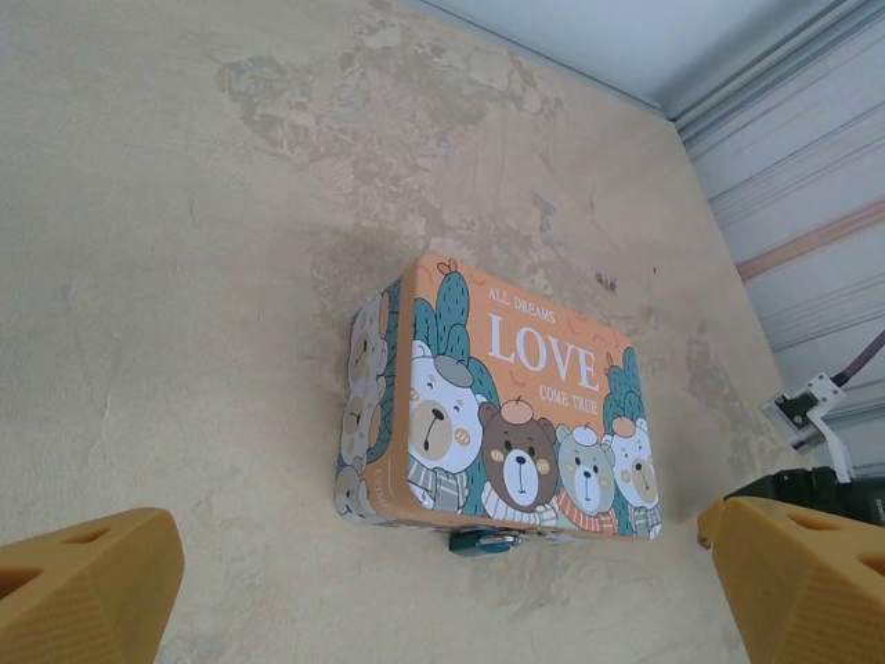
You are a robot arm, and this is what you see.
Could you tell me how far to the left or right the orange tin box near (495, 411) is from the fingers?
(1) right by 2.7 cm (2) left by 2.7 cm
(1) right by 2.7 cm
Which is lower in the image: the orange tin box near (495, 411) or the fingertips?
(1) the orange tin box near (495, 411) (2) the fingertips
(2) the fingertips
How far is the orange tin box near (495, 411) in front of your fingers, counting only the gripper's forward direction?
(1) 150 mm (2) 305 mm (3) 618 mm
(1) 150 mm
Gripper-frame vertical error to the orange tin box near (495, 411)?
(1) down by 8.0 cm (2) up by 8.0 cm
(1) down by 8.0 cm
